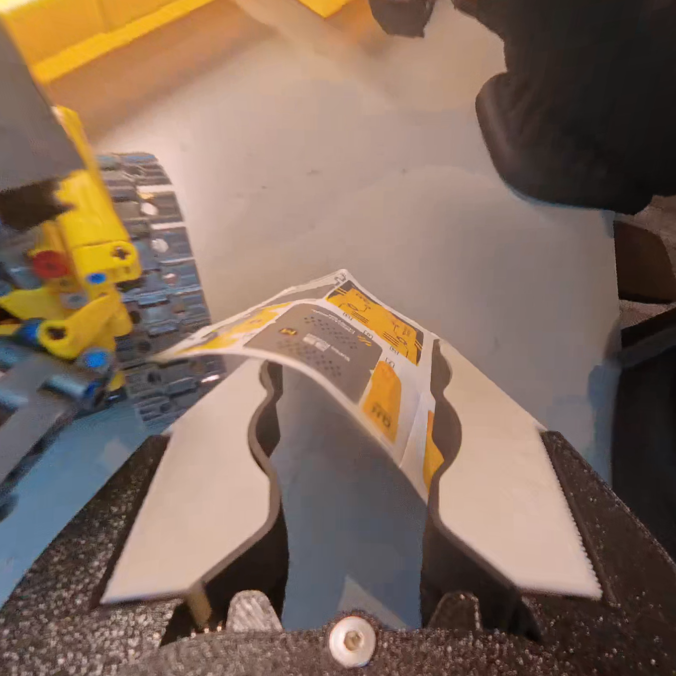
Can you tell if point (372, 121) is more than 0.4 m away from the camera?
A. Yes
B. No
B. No
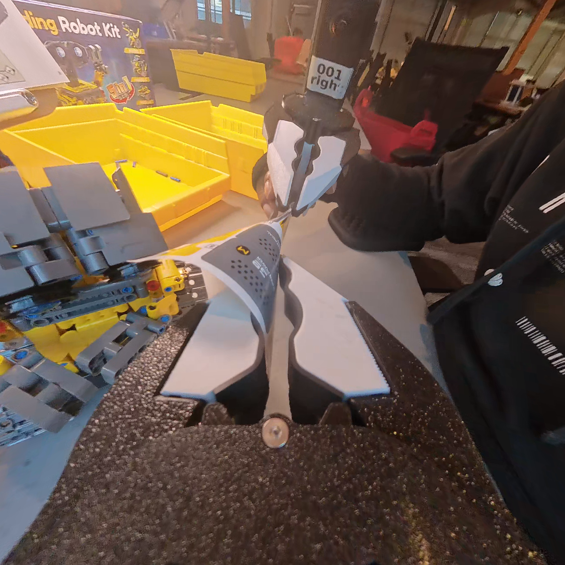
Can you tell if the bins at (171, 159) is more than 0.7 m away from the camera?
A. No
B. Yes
A. No
